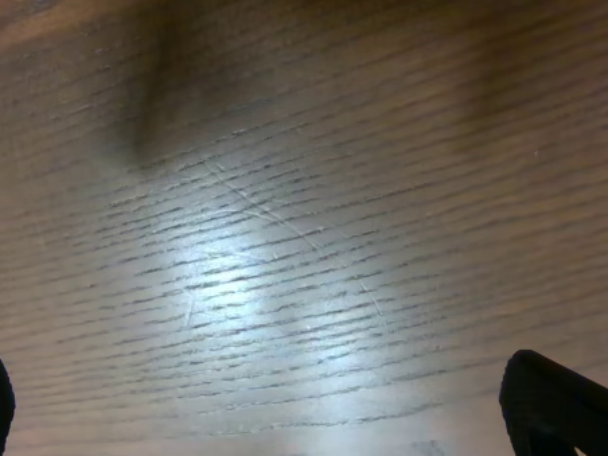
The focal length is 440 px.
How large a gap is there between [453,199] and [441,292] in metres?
0.033

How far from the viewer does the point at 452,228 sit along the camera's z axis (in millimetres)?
140

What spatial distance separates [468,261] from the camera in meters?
0.144

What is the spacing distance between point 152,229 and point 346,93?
0.076m

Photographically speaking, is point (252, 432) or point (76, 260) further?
point (252, 432)

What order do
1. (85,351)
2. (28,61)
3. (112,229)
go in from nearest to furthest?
(28,61) < (112,229) < (85,351)

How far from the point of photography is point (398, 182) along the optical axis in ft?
0.438

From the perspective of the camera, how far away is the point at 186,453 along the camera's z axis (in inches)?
7.51

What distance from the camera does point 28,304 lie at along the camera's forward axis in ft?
0.522

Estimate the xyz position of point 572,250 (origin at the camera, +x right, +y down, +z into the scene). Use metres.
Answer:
(0.083, 0.007, 0.141)

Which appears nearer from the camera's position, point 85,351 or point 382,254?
point 382,254

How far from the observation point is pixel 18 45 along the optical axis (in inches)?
4.70

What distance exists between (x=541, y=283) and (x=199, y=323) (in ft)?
0.384

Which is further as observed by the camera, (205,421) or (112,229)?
(205,421)

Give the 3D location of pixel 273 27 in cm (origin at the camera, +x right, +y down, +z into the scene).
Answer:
(-0.8, -5.4, 11.7)

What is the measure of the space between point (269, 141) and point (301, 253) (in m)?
0.039

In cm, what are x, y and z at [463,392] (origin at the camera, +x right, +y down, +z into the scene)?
(5.9, 6.2, 16.8)

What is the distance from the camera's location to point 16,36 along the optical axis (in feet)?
0.389

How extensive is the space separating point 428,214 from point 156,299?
9.8 centimetres

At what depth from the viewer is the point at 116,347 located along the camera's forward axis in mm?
166

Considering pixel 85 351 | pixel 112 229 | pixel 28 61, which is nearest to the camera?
pixel 28 61

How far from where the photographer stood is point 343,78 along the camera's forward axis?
122 millimetres

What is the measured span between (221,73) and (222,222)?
0.046 metres
